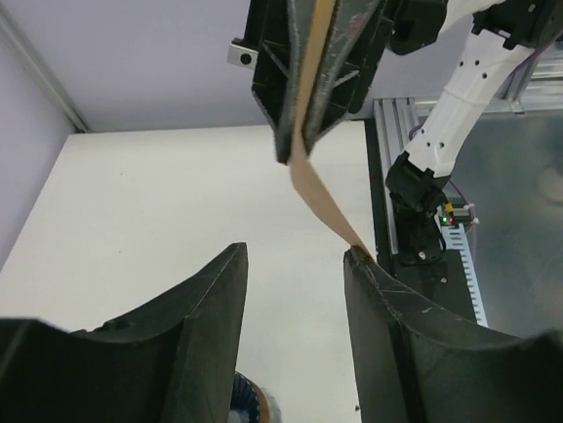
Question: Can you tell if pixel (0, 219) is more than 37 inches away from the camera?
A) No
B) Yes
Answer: A

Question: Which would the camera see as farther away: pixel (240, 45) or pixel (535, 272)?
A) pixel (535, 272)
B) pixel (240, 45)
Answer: A

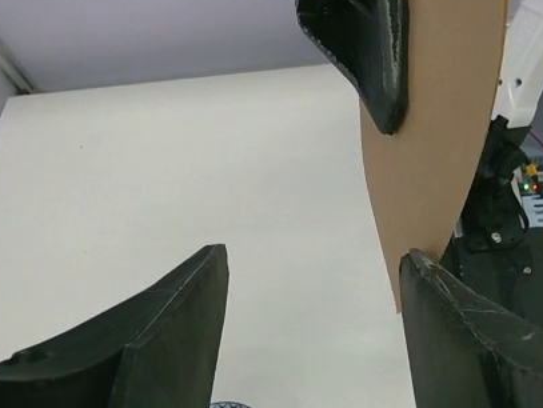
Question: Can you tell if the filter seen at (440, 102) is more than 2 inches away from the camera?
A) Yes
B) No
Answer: A

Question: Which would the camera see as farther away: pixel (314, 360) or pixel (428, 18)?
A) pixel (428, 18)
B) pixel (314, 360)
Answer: B

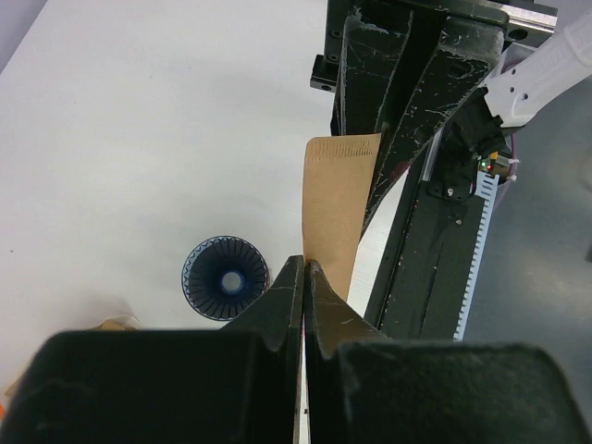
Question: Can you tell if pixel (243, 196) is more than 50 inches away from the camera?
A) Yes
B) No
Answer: B

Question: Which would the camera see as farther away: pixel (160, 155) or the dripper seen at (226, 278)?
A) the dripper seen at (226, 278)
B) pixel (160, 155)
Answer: B

